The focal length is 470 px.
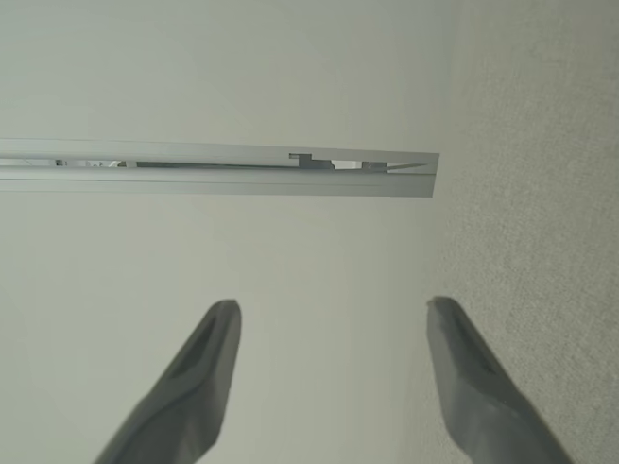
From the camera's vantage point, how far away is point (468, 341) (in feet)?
0.297

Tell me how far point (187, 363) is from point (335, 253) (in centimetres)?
69.9

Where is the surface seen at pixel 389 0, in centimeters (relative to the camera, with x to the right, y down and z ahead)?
(10.8, -31.1, 65.3)

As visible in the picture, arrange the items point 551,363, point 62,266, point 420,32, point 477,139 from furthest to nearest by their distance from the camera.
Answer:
point 62,266
point 420,32
point 477,139
point 551,363

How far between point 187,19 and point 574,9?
0.559m

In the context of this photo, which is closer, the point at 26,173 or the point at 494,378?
the point at 494,378

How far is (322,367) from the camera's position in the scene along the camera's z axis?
34.14 inches

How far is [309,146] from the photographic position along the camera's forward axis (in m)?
0.723

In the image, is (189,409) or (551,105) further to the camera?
(551,105)

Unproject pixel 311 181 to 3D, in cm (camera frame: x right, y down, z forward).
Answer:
(0.2, -7.8, 74.6)

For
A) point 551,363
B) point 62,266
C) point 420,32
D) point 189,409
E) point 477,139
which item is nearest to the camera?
point 189,409

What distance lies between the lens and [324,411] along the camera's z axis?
0.905 metres

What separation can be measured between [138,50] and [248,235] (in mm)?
304

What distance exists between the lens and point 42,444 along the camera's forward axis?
921 millimetres

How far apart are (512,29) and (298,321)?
0.626 m

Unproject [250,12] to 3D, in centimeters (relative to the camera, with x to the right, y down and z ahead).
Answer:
(-7.9, -29.3, 65.6)

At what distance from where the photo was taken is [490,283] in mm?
295

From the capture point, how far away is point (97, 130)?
71.0 cm

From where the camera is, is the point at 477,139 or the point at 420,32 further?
the point at 420,32

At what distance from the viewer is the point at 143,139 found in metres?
0.717

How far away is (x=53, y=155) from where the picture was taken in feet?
2.364

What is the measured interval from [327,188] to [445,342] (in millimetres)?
666

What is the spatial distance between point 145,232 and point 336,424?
1.729 ft
